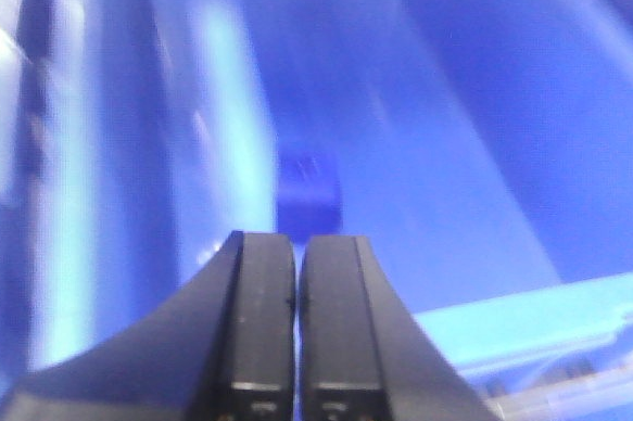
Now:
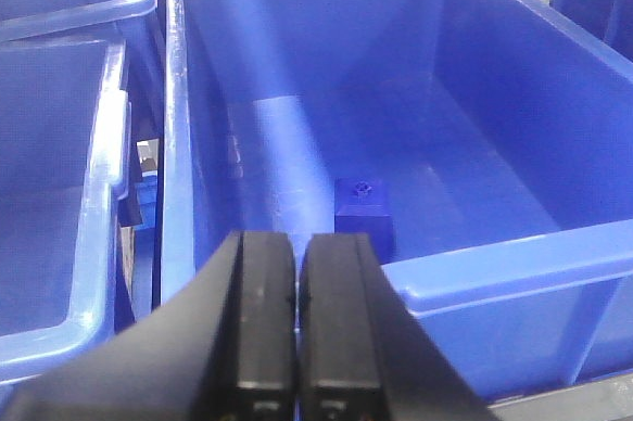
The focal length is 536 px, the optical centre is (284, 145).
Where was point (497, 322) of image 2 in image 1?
hidden
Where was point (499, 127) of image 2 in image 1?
[468, 77]
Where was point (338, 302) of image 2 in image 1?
on the gripper
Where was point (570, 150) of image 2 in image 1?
[544, 118]
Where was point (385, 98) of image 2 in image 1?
[345, 30]
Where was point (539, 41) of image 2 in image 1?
out of view
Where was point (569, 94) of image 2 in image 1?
[552, 57]
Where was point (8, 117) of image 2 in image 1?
out of view
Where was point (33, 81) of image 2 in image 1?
out of view
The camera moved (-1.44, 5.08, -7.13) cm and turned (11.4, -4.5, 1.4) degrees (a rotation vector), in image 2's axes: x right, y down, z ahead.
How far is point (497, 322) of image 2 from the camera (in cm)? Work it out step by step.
In image 1: hidden, so can't triangulate
Depth ≈ 29.5 cm
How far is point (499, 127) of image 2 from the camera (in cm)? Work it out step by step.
In image 1: (468, 77)
Lens distortion: small
With the camera's turn undone = (468, 77) rotated by (-11.4, 4.5, -1.4) degrees = (515, 179)
Disparity in y = 179 - 127 = 52 px
Pixels from centre = 179 - 145 = 34 px
Depth = (focal length * move down - pixels from centre * move ahead) / disparity = (536 * 5.08 - 34 * (-7.13)) / 52 = (2722.88 - (-242.42)) / 52 = 2965.3 / 52 = 57.0 cm
